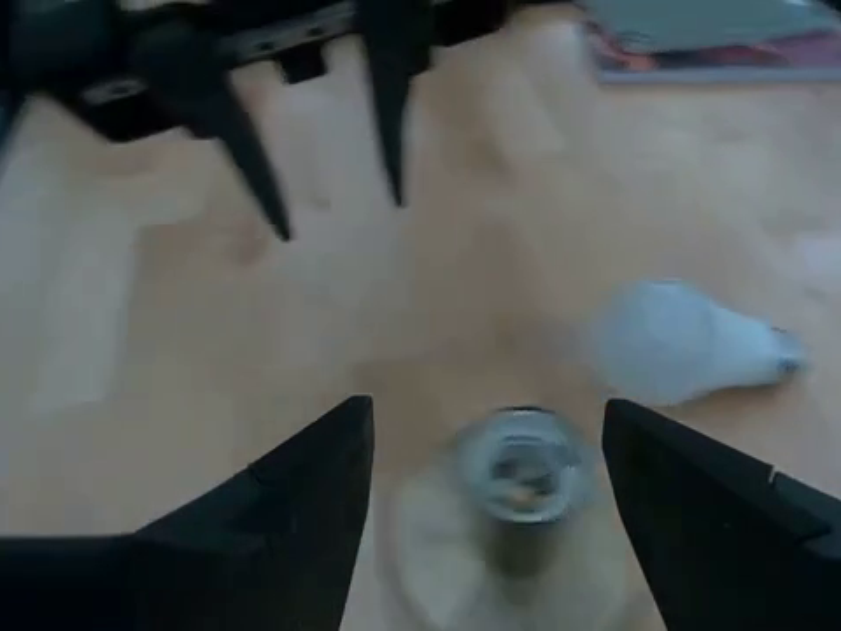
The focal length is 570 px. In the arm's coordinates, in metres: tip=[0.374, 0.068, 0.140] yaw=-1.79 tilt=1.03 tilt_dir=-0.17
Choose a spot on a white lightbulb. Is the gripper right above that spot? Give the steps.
White lightbulb: at (677, 347)
Where the gripper would land: (490, 588)
Offset right in the image: about 0.086 m
Offset up in the image: about 0.091 m
Image right, in the arm's axes = (cos(yaw), sin(yaw)) = (cos(-1.79), sin(-1.79)) = (-0.217, -0.976)
Image up, in the arm's axes = (-sin(yaw), cos(yaw)) = (0.976, -0.217)
Move = offset right * image right + offset up * image up = 0.086 * (-0.217, -0.976) + 0.091 * (0.976, -0.217) = (0.070, -0.104) m
Target = tip + move = (0.374, 0.068) + (0.070, -0.104) = (0.444, -0.036) m
Length of the move = sqrt(0.070^2 + (-0.104)^2) = 0.125 m
Lined up (within 0.02 m)? 0.125 >= 0.02, so no
